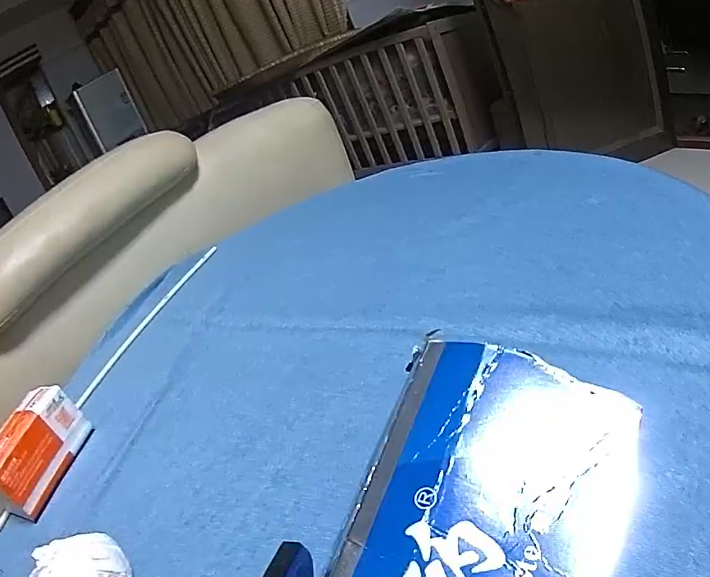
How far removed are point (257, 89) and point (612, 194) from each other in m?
2.454

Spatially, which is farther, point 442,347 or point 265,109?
point 265,109

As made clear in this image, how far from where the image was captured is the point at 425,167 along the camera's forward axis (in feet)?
2.618

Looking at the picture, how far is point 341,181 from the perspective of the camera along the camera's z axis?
1156mm

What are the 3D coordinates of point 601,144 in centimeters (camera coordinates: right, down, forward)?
(104.0, -69.3, 200.0)

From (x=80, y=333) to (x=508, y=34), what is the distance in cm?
169.6

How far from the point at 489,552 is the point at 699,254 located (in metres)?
0.373

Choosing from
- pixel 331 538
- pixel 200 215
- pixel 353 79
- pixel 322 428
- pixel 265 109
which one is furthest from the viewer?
pixel 353 79

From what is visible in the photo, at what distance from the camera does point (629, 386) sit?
0.858 feet

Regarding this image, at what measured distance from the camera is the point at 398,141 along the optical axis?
2.371 meters

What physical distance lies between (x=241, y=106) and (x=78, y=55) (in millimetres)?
2773

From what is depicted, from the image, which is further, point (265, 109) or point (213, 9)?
point (213, 9)

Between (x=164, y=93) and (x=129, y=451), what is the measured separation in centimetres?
433.1

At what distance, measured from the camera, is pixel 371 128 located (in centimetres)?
240.9

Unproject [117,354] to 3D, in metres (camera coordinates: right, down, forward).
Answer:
(-0.332, 0.073, 0.648)

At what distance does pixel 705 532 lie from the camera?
16.7cm

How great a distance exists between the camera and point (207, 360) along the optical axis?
0.510 meters

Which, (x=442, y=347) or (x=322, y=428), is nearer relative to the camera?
(x=442, y=347)

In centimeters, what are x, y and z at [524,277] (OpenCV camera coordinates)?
(14.0, -1.3, 40.6)

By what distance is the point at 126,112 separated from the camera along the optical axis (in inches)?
166.34

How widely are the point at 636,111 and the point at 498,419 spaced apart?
7.996 ft

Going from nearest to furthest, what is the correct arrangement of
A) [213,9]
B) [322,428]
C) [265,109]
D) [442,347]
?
[442,347] → [322,428] → [265,109] → [213,9]

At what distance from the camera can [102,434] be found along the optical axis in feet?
1.571
